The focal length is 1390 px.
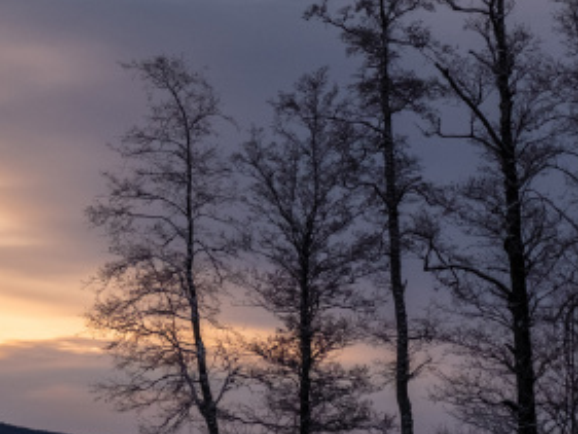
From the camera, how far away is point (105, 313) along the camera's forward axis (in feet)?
139

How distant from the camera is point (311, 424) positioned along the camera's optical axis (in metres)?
42.6

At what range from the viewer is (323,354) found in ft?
141

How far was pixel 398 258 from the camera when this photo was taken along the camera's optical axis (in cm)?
3681

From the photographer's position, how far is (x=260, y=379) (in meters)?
42.9

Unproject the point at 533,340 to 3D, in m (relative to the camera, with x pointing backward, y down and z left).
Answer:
(-34.33, 2.93, -5.81)

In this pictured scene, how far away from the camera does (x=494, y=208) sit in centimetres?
3410

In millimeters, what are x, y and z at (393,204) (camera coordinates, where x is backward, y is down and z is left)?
(-36781, -340, -2703)

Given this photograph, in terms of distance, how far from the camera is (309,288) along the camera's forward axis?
42910mm

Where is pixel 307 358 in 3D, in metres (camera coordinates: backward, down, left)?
(-42.72, 4.29, -0.52)

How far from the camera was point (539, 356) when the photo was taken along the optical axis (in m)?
34.4

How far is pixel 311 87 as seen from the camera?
4291 centimetres
